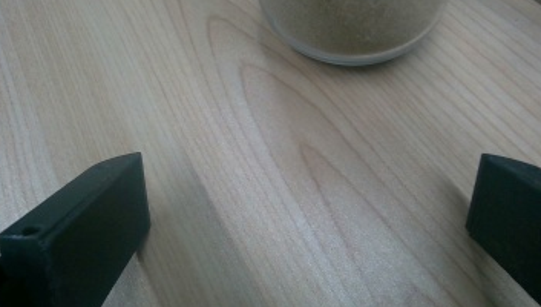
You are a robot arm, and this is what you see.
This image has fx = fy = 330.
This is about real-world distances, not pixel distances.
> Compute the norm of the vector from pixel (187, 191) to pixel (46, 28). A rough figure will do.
11 cm
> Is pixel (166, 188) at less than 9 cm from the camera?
no
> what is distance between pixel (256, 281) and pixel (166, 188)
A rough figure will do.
5 cm
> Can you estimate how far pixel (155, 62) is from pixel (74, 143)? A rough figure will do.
5 cm
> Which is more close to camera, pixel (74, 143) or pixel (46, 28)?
pixel (74, 143)
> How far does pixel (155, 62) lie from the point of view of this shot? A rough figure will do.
15 cm
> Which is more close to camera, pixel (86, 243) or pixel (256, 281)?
pixel (86, 243)
